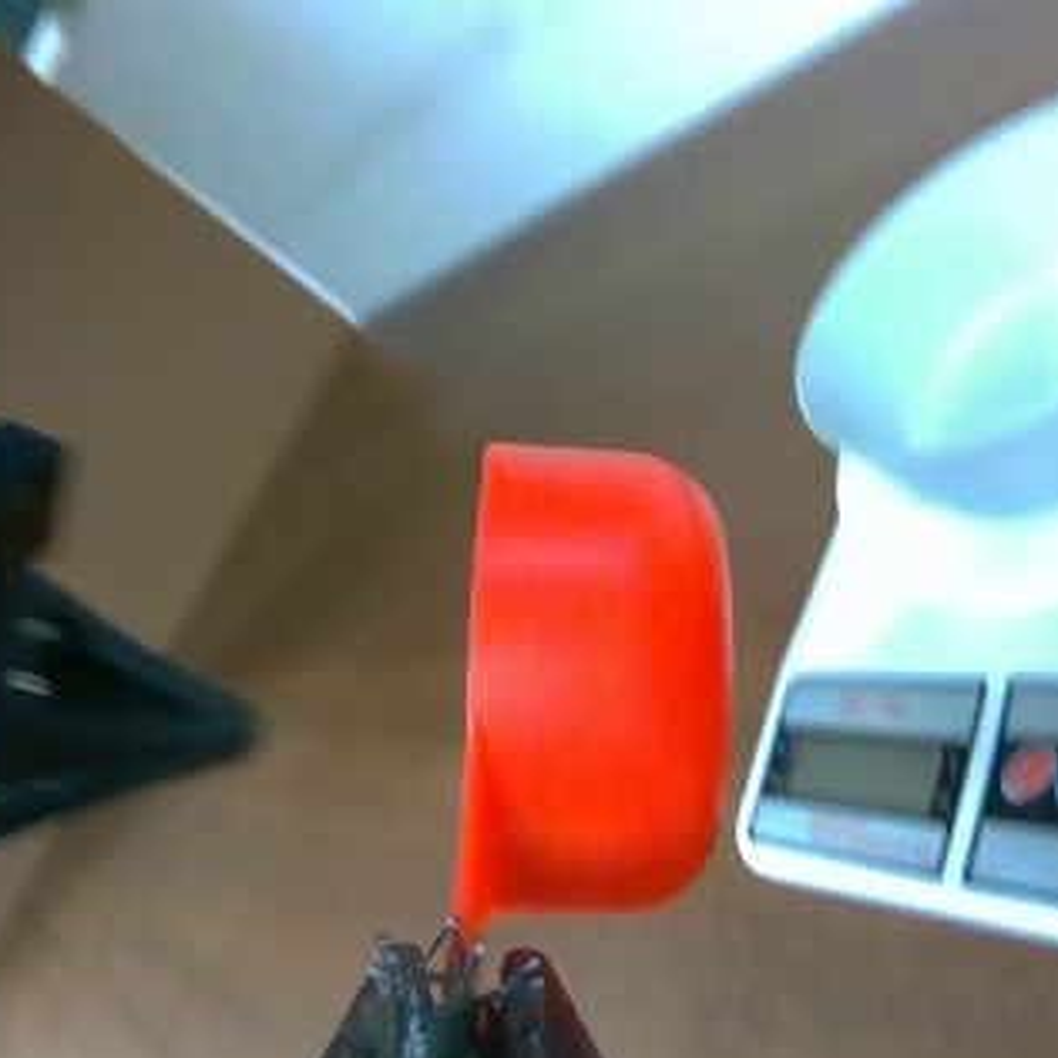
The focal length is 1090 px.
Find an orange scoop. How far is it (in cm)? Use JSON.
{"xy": [599, 609], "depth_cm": 10.3}
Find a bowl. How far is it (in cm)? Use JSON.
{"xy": [1039, 314], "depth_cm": 32.5}
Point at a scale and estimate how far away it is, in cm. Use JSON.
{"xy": [1052, 760], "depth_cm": 27.1}
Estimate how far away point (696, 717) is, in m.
0.103
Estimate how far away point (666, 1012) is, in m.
0.343
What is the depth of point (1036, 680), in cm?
28.3
